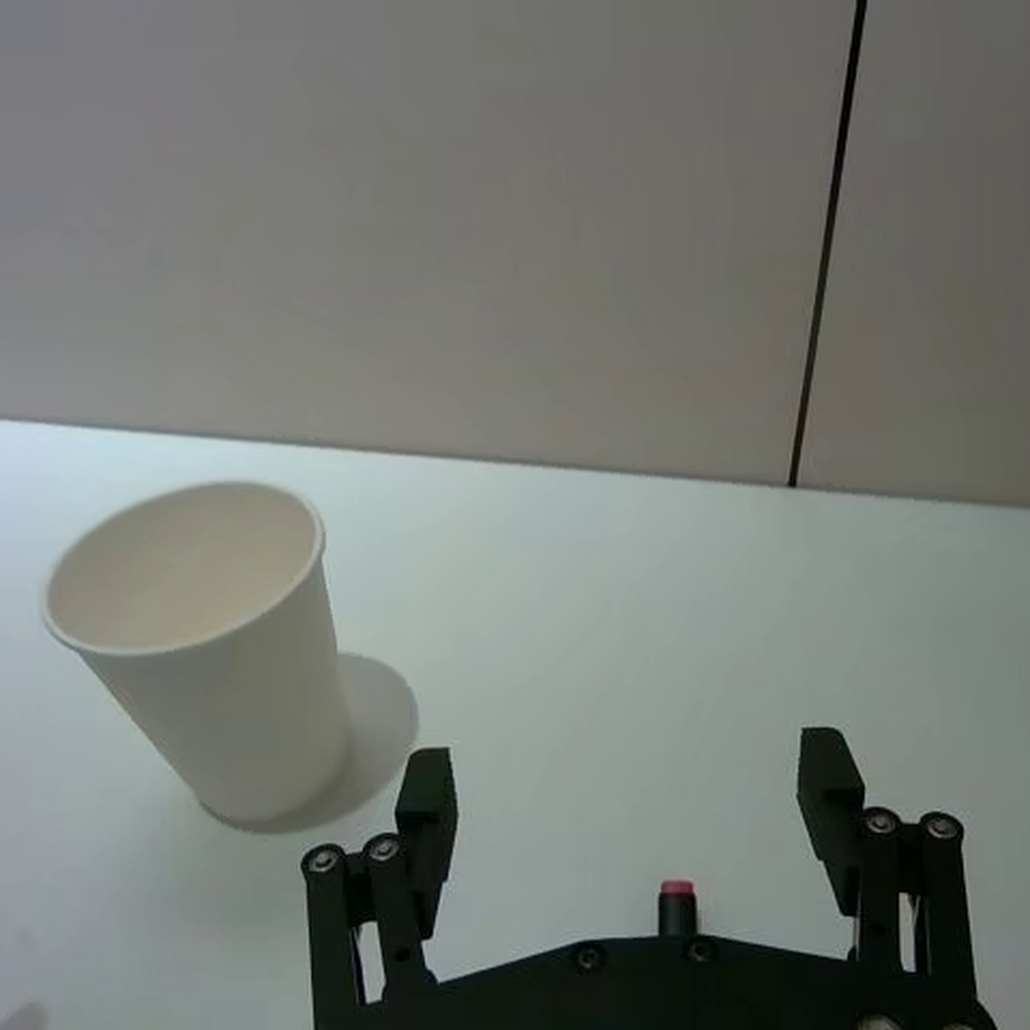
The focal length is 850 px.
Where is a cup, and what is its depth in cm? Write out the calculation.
Position in the image: (194, 601)
Endpoints: (128, 510), (346, 755)
Span in the image = sqrt((346 - 128)^2 + (755 - 510)^2) = 328 px
True span ≈ 12.3 cm
Depth = focal length * true span / span in the image = 850 * 12.3 / 328 = 31.9 cm
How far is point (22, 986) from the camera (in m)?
0.28
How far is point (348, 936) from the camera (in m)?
0.13
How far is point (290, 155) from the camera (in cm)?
41.5
